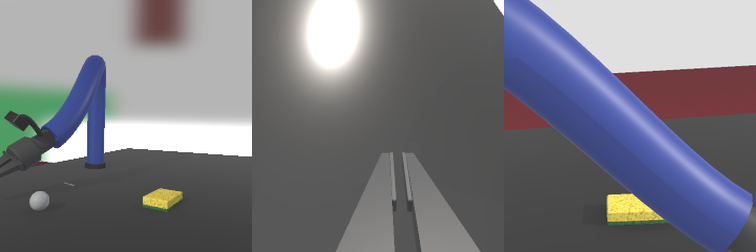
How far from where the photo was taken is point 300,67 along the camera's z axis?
0.229 m

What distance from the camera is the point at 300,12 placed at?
264 mm

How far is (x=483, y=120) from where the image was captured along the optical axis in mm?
263

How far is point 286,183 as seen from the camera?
7.05 inches

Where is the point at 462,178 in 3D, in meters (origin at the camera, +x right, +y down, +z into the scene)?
(0.075, 0.045, 0.222)

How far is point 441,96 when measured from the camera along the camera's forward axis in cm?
26.2

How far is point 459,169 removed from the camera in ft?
0.739

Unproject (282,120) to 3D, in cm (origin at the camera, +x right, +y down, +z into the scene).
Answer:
(-7.8, -0.6, 20.0)

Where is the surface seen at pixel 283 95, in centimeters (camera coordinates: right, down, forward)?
(-8.2, -2.7, 21.0)

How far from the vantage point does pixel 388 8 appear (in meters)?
0.313

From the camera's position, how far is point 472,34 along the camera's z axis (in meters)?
0.338

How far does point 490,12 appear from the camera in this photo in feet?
1.261
